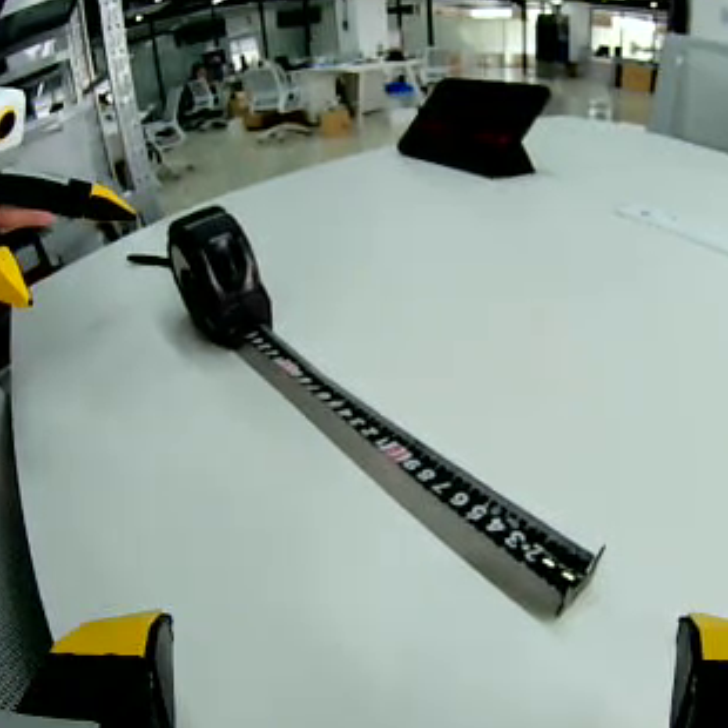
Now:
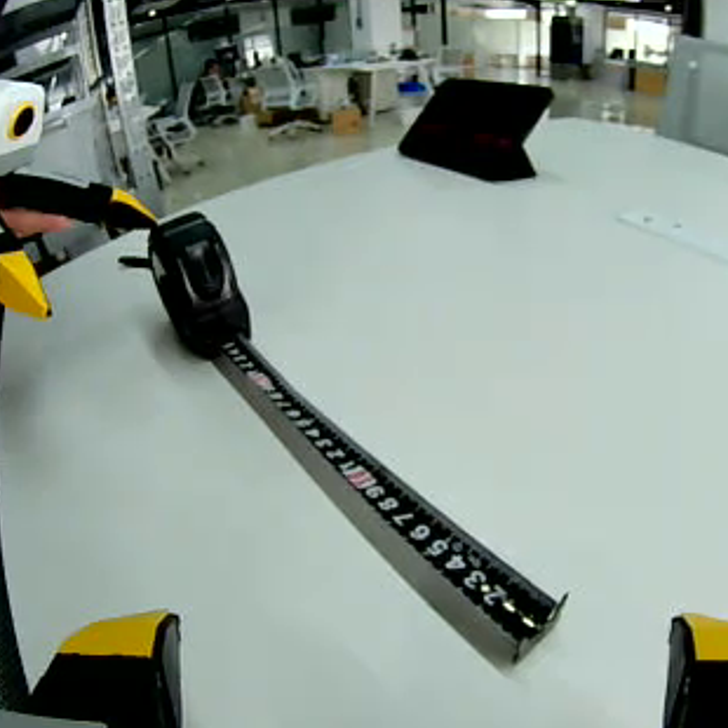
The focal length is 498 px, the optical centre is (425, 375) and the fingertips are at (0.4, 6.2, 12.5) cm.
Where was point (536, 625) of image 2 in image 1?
[576, 579]
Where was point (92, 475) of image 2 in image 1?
[121, 464]
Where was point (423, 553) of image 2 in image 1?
[464, 518]
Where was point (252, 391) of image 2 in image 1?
[280, 377]
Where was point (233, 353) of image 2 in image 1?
[257, 342]
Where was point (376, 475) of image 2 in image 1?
[412, 449]
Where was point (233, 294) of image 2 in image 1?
[255, 286]
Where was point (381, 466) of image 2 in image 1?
[415, 441]
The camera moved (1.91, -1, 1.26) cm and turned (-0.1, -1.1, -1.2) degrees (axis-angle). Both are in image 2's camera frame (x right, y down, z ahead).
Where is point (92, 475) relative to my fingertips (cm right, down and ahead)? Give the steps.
In image 1: (121, 464)
Lens distortion: too large to triangulate
Estimated depth ≈ 22.7 cm
Right of the camera ≈ -18.4 cm
Down from the camera ≈ 5.5 cm
Offset = (right, down, depth) - fingertips = (-18.4, 5.5, 22.7) - (0.4, 6.2, 12.5) = (-18.8, -0.7, 10.2) cm
Between the fingers? no
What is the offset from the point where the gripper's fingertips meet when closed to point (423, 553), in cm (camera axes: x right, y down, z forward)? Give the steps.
In image 1: (464, 518)
Lens distortion: small
Without the rotation = (464, 518) rotated by (0.1, 1.1, 1.2) degrees = (471, 518)
Parallax in x = 471 - 423 = 48 px
Pixels from centre = 471 - 425 = 46 px
Depth = (focal length · move right - pixels from centre · move ahead) / parallax = (498 · 1.91 - 46 · 1.26) / 48 = (951.18 - 57.96) / 48 = 893.22 / 48 = 18.6 cm
Right of the camera ≈ 0.0 cm
Down from the camera ≈ 6.9 cm
Offset = (right, down, depth) - fingertips = (0.0, 6.9, 18.6) - (0.4, 6.2, 12.5) = (-0.4, 0.7, 6.1) cm
Between the fingers? no
